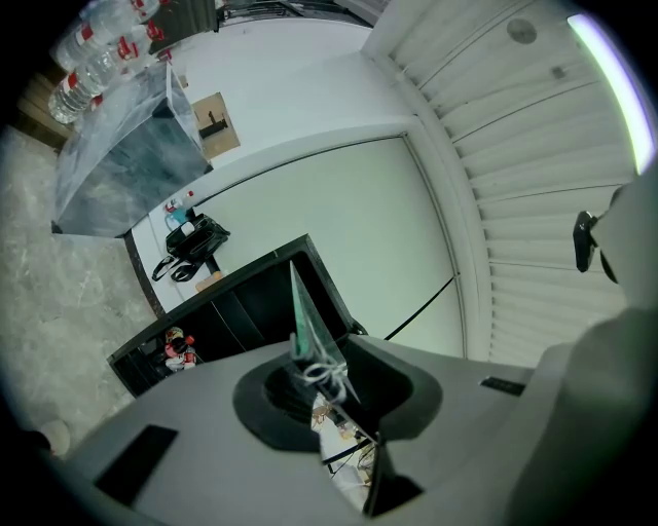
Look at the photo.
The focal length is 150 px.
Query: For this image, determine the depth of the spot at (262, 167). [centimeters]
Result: ~96.8 cm
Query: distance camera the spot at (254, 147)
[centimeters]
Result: ~77.4 cm
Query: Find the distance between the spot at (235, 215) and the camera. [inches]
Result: ~37.5 in
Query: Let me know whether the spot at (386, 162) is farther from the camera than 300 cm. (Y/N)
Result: N
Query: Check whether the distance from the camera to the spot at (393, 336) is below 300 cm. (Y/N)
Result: Y
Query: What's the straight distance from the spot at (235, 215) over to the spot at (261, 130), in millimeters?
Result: ~591 mm
